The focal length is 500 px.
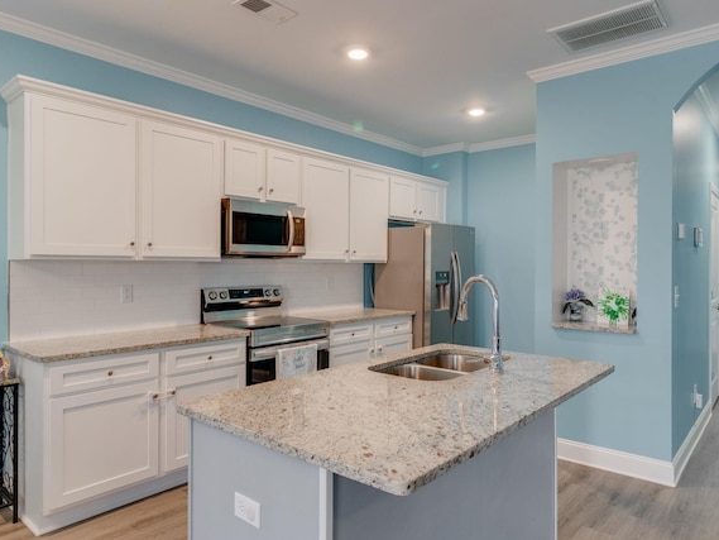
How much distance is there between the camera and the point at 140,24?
288 cm

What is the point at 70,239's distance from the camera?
2.75 m

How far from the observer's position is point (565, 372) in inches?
84.0

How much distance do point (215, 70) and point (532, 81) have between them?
2.33m

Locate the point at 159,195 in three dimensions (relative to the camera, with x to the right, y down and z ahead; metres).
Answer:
(-1.25, -0.47, 3.13)

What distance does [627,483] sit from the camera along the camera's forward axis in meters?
3.14

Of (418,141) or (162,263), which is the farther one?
(418,141)

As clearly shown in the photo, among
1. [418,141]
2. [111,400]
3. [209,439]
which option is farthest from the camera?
[418,141]

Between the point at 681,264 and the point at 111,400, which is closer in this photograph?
the point at 111,400

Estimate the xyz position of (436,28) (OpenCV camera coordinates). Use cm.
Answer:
(45, -142, 294)

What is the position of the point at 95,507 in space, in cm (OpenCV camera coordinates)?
(-143, 129, 271)

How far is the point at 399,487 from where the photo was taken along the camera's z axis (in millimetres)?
1023

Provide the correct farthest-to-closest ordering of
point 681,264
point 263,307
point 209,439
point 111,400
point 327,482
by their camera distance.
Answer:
1. point 263,307
2. point 681,264
3. point 111,400
4. point 209,439
5. point 327,482

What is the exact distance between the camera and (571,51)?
128 inches

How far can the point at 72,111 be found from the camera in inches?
108

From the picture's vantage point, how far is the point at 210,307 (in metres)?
3.73

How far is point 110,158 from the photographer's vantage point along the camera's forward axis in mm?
2895

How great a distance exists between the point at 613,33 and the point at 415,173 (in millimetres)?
2644

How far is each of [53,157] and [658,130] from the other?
3.56 meters

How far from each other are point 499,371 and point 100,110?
2567 mm

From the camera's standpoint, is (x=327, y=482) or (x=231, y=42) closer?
(x=327, y=482)

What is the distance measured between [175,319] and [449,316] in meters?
2.55

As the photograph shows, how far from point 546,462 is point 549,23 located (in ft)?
7.79
